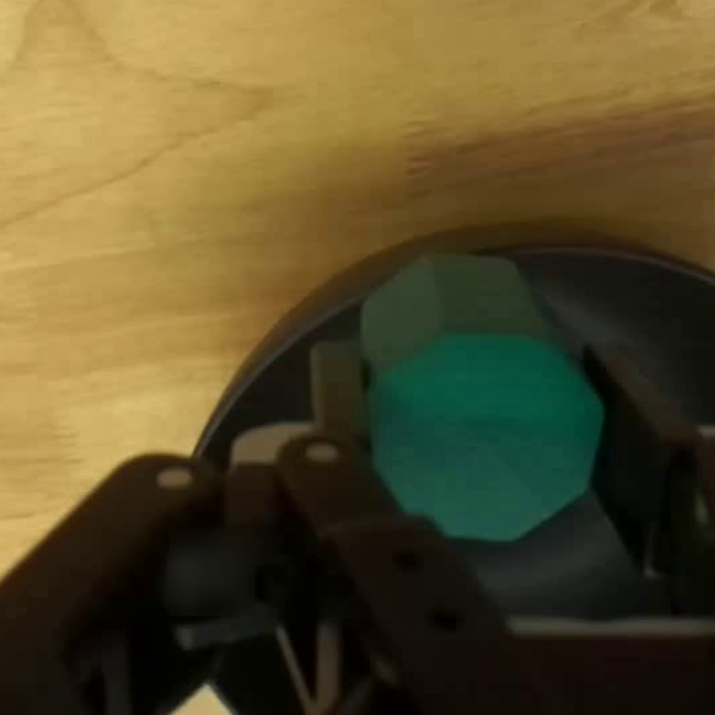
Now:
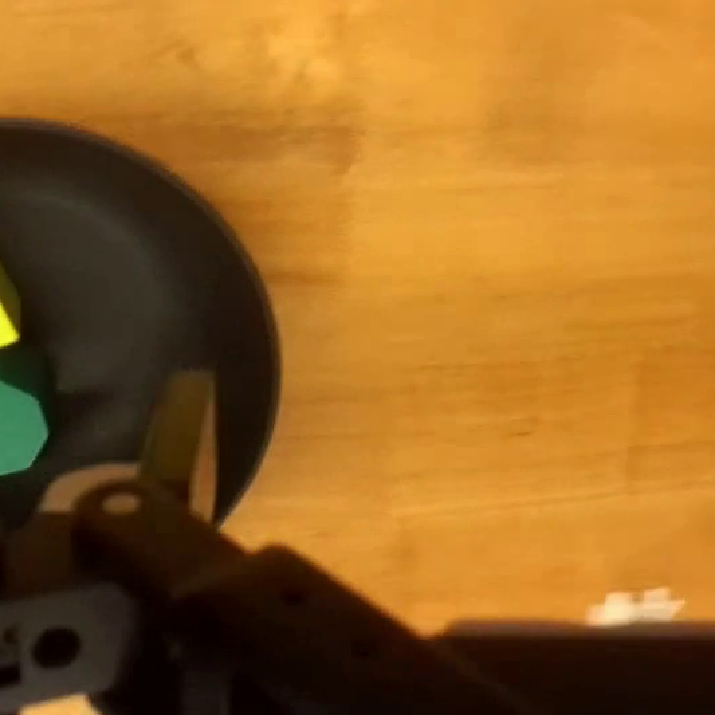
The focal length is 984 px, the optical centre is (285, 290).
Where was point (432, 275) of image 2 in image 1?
out of view
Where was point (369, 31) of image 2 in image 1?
out of view
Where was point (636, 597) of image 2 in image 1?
out of view
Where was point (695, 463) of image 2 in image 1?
out of view
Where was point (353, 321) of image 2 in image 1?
out of view
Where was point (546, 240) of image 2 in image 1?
out of view
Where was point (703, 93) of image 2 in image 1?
out of view
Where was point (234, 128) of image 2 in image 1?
out of view
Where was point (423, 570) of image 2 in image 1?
out of view
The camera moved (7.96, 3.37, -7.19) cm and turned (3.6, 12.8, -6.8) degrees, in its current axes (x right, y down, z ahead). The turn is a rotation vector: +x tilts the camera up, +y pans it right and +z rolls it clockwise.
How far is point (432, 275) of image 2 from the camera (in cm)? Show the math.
Match in image 1: out of view, so can't triangulate
Depth ≈ 38.8 cm
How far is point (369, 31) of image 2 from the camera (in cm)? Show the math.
Match in image 1: out of view, so can't triangulate
Depth ≈ 34.8 cm
